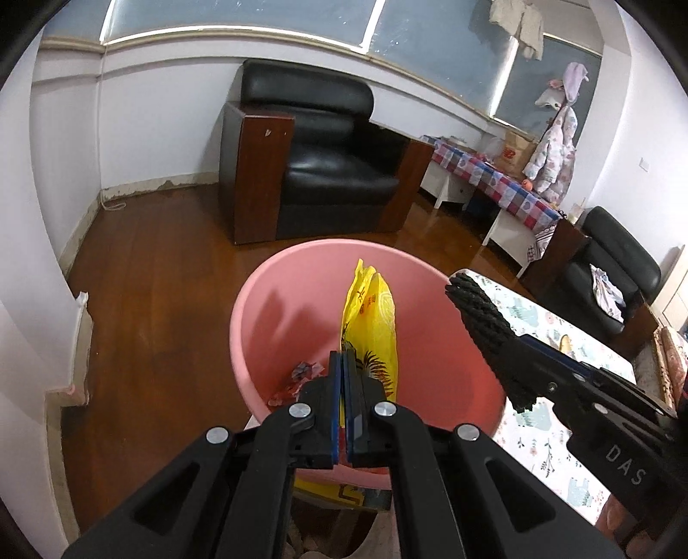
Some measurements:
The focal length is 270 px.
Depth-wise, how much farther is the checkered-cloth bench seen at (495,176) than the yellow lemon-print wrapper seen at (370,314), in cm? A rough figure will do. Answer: 133 cm
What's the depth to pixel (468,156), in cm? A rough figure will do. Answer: 159 cm
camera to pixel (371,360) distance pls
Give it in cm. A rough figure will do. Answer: 12 cm
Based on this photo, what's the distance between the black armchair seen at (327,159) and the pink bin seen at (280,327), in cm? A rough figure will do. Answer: 103 cm
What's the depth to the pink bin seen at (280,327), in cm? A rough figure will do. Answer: 25 cm
